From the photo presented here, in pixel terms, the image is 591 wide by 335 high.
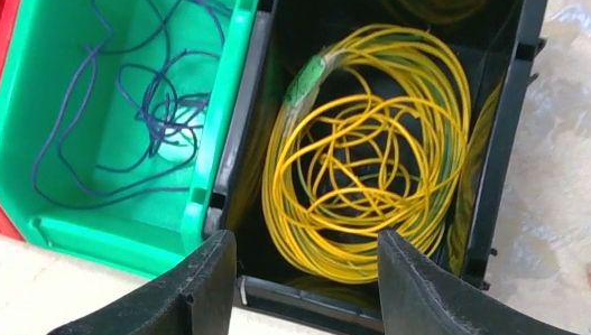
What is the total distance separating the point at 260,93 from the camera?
8.71 inches

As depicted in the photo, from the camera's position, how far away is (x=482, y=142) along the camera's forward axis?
8.27 inches

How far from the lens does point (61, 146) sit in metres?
0.277

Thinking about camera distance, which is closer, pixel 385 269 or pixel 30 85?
pixel 385 269

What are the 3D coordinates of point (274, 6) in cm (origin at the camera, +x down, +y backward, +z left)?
(-7.1, -21.7, 0.9)

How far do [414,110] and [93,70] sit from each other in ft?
0.611

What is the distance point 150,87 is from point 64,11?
0.203ft

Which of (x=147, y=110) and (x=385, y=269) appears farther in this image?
(x=147, y=110)

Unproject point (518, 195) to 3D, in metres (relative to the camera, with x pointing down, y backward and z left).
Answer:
(0.016, -0.263, -0.123)

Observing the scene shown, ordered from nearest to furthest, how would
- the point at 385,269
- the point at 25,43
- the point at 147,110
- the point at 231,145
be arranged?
the point at 385,269 → the point at 231,145 → the point at 25,43 → the point at 147,110

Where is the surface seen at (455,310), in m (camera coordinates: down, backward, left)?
(0.025, -0.082, -0.028)

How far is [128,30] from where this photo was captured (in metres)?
0.314

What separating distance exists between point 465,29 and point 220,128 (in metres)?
0.137

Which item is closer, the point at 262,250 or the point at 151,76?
the point at 262,250

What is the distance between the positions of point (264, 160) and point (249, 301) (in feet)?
0.242

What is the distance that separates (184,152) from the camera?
0.993ft

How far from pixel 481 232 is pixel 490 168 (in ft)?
0.085

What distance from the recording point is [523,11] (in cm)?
19.5

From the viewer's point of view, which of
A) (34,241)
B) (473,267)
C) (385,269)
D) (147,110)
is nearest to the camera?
(385,269)

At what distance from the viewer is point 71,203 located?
0.291 m

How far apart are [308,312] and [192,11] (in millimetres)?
194

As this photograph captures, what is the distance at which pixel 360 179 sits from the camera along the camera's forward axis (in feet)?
0.887

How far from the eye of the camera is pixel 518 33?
0.640 ft
